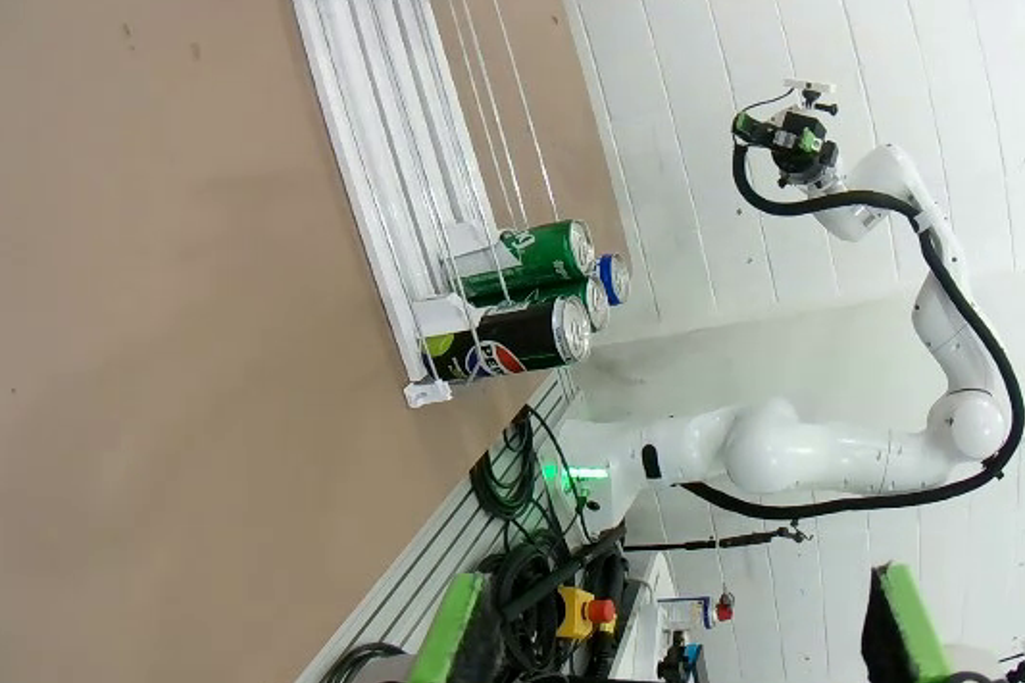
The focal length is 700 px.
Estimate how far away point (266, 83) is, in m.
0.444
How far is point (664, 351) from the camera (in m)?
2.186
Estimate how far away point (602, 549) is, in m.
1.166
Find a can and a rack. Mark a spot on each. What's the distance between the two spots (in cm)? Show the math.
Can: at (527, 337), depth ≈ 53.1 cm
Rack: at (377, 22), depth ≈ 56.7 cm
Offset across the image ≈ 32.6 cm
Depth offset = 56.7 - 53.1 = 3.6 cm
Distance = √(offset across the image² + depth offset²) = √(32.6² + 3.6²) = 32.8 cm
